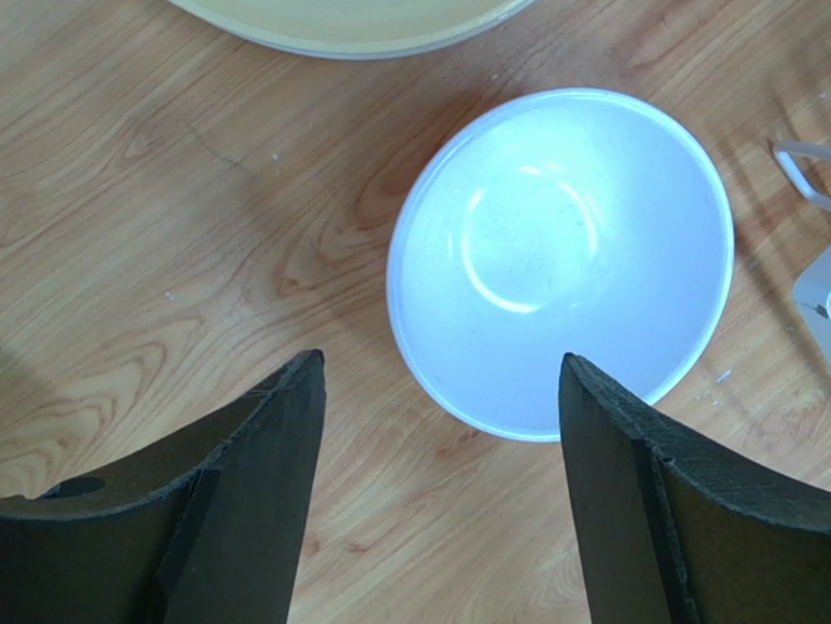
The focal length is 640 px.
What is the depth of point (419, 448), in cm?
27.8
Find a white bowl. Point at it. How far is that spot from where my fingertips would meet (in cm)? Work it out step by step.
Where the fingertips would meet: pixel (441, 370), depth ≈ 14.9 cm
White bowl: pixel (561, 252), depth ≈ 25.1 cm
Forward = object depth - fingertip depth = 25.1 - 14.9 = 10.2 cm
Right of the fingertips ≈ 4.6 cm
Down from the fingertips ≈ -3.4 cm
Total distance = sqrt(forward^2 + right^2 + down^2) = sqrt(10.2^2 + 4.6^2 + (-3.4)^2) = 11.7 cm
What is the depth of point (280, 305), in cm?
24.8
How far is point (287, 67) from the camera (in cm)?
22.3
